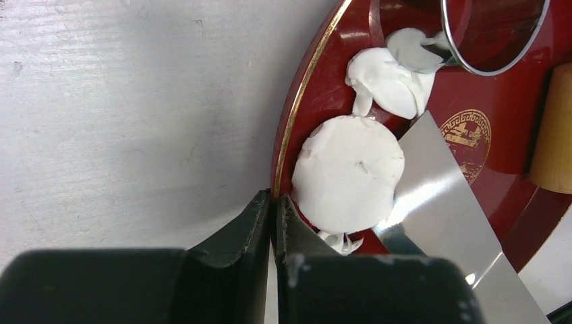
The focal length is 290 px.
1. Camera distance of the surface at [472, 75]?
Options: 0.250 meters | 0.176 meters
0.176 meters
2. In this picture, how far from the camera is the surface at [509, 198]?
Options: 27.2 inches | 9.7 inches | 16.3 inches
9.7 inches
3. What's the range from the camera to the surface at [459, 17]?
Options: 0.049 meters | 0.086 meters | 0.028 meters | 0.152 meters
0.152 meters
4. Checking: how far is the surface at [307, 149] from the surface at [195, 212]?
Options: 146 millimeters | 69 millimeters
69 millimeters
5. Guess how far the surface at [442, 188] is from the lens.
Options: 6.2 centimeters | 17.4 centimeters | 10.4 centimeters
17.4 centimeters
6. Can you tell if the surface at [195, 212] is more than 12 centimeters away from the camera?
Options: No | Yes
Yes
